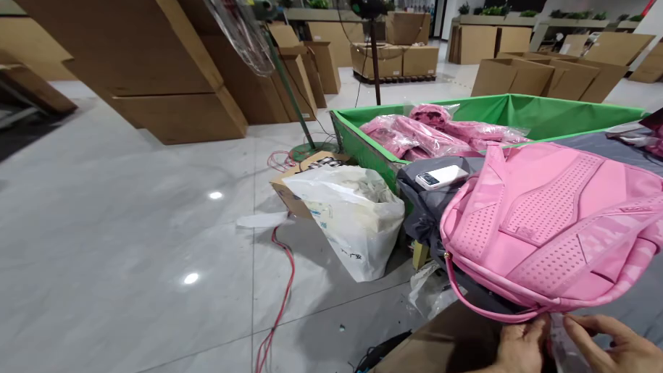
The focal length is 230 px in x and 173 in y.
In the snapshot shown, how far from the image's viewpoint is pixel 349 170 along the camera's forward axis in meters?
0.94

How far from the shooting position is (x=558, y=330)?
0.697 ft

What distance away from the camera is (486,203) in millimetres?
345

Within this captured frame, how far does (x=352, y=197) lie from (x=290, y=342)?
817 mm

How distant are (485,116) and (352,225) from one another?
214.7 centimetres

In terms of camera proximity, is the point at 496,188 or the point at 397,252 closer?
the point at 496,188

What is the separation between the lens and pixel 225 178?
2.15 m

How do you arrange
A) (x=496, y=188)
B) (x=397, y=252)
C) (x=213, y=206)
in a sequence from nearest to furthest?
(x=496, y=188), (x=397, y=252), (x=213, y=206)

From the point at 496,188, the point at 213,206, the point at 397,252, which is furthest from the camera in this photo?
the point at 213,206

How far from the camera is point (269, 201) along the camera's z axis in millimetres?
1737

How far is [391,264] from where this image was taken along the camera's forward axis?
3.548ft

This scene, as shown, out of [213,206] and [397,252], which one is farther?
[213,206]

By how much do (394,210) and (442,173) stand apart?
26.6 centimetres

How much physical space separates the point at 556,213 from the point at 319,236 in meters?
1.20

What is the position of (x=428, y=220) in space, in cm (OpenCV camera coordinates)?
(23.6, 11.3, 52.2)

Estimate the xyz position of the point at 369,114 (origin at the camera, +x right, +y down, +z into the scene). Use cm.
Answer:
(28.8, -72.2, 177.9)

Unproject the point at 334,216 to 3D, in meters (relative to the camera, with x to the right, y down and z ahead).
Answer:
(0.016, 0.157, 0.925)

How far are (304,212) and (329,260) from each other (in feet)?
1.54

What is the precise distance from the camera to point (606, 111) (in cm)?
110.2

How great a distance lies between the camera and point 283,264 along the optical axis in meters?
1.27

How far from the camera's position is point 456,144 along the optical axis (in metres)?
1.09

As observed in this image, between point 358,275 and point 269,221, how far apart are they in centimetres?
76.0
